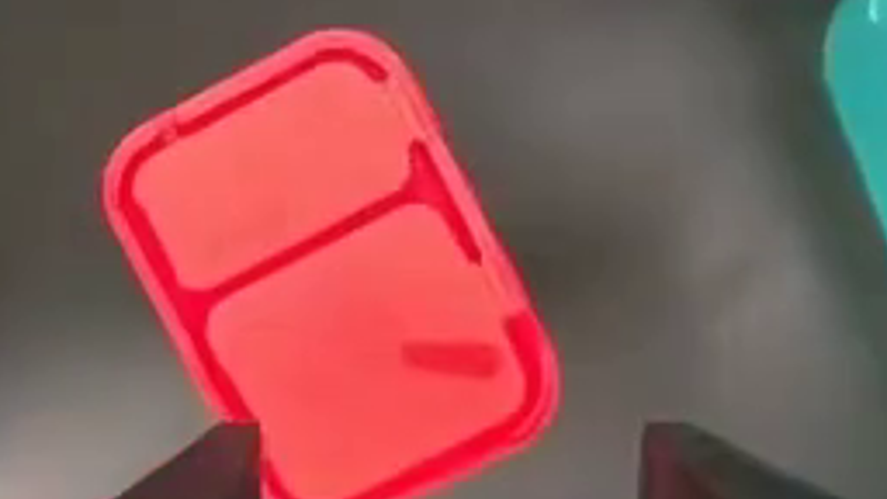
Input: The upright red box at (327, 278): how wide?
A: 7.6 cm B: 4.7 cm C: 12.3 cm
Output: B
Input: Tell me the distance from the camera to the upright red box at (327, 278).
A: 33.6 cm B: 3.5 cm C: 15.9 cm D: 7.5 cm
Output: C
